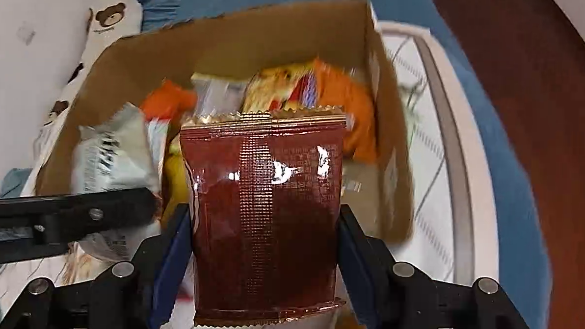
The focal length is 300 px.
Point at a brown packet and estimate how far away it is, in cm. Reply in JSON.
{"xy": [262, 174], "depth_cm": 10.6}
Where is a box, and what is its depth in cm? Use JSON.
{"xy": [232, 46], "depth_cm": 34.5}
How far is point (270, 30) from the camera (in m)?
0.322
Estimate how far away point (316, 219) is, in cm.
10.5
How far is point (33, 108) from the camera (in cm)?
97.5
